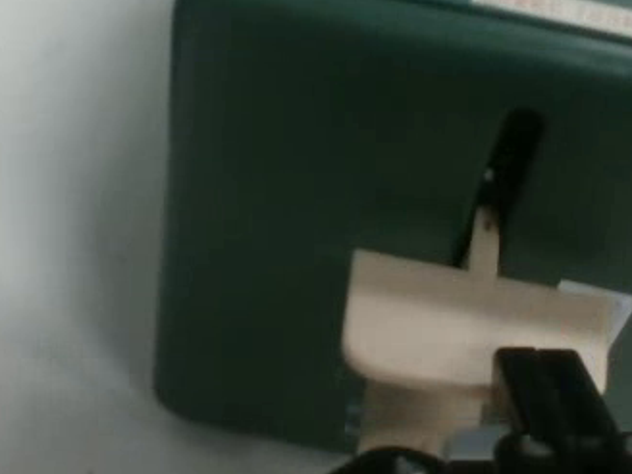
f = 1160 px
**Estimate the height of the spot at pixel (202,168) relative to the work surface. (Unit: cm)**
11.0 cm.

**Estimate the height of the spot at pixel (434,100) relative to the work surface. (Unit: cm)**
14.1 cm.

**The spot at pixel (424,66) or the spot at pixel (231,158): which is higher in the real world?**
The spot at pixel (424,66).

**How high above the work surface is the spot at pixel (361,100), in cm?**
13.7 cm.

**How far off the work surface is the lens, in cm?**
28.0 cm.

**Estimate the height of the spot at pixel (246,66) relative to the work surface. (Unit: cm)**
13.9 cm.

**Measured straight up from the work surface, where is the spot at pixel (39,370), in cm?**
0.0 cm.

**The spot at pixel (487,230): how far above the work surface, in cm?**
11.0 cm.

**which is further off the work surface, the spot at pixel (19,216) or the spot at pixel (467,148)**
The spot at pixel (467,148).

